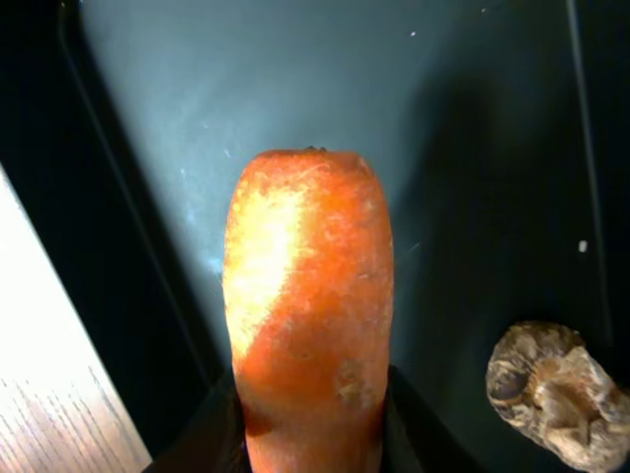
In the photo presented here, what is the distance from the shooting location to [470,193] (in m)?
0.15

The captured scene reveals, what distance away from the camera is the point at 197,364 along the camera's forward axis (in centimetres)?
18.5

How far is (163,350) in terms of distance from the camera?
167 mm

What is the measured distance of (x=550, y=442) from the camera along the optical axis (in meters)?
0.16

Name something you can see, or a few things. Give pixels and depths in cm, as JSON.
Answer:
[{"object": "carrot", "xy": [313, 302], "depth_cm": 6.6}]

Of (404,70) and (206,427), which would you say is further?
(404,70)

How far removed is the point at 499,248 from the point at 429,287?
0.03 meters

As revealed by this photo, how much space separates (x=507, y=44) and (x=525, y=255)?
7.4 centimetres

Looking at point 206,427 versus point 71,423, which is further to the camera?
point 71,423

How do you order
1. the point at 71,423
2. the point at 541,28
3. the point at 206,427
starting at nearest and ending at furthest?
the point at 206,427 < the point at 541,28 < the point at 71,423

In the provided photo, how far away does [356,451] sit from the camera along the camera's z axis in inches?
2.95

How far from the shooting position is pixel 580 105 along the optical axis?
0.461 ft

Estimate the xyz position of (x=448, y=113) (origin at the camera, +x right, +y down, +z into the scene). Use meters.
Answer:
(0.046, -0.042, 0.145)

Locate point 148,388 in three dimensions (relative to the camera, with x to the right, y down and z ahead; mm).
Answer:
(-61, 56, 155)

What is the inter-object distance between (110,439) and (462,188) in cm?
20.2

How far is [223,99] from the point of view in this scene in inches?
5.92

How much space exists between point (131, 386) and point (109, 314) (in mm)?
27

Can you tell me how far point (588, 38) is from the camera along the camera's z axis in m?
0.13
